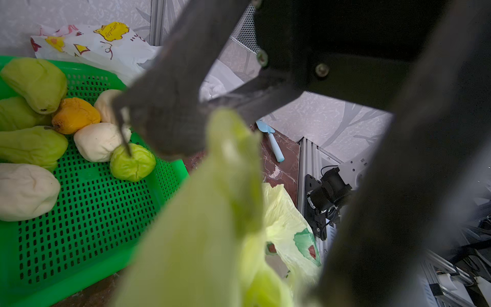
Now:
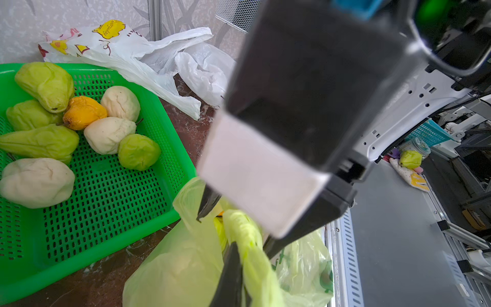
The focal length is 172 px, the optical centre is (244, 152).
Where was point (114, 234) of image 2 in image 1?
[99, 251]
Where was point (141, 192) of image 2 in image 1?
[131, 205]
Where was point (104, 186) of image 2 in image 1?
[91, 197]
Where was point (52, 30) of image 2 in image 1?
[47, 23]
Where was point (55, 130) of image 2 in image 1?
[42, 134]
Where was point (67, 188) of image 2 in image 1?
[51, 200]
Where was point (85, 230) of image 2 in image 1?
[67, 246]
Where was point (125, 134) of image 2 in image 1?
[120, 143]
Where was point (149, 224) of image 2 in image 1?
hidden
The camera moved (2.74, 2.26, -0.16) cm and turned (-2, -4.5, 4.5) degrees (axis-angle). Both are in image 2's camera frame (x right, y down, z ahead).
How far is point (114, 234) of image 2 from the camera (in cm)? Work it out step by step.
Same point in image 1: (99, 251)
Lens distortion: small, but non-square pixels can throw off triangulation
Depth: about 29.1 cm
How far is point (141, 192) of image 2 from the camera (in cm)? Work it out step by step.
Same point in image 1: (131, 205)
Lens distortion: small
Corrected for the turn = (131, 205) rotated by (2, 4.5, -4.5) degrees = (154, 204)
Disparity in x = 154 - 141 = 13 px
Pixels from centre = 154 - 244 = -90 px
Depth = (focal length * move right - pixels from centre * move ahead) / disparity = (172 * 2.74 - (-90) * (-0.16)) / 13 = (471.28 - 14.4) / 13 = 456.88 / 13 = 35.1 cm
